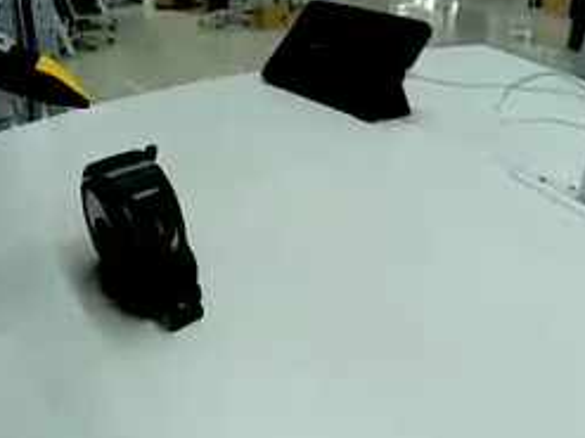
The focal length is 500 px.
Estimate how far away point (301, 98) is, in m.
0.648
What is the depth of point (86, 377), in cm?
26.3
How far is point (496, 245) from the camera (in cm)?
36.1
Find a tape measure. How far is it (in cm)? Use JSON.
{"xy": [138, 235], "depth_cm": 27.8}
